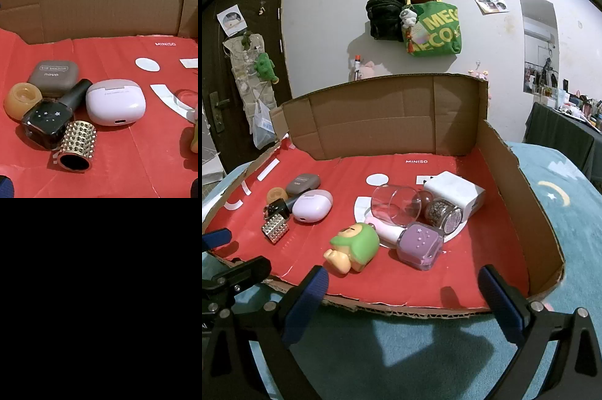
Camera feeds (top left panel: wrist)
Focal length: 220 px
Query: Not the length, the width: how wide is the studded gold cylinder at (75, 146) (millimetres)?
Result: around 24 millimetres
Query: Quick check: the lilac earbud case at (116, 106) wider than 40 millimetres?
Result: yes
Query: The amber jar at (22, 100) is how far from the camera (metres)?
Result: around 0.18 metres
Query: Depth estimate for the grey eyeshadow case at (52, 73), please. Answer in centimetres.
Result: around 21 centimetres
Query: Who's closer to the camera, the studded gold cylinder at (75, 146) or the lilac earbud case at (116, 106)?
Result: the studded gold cylinder
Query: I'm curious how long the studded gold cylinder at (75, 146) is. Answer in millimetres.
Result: around 39 millimetres
